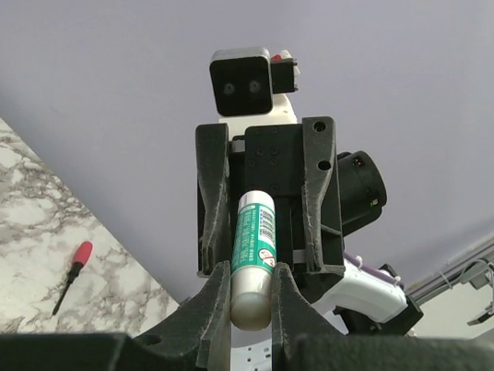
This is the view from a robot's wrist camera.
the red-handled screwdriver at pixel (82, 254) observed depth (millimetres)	632
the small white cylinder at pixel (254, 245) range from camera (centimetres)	15.6
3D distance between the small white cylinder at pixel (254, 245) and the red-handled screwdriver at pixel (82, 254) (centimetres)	57.8
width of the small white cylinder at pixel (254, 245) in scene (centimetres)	1.8
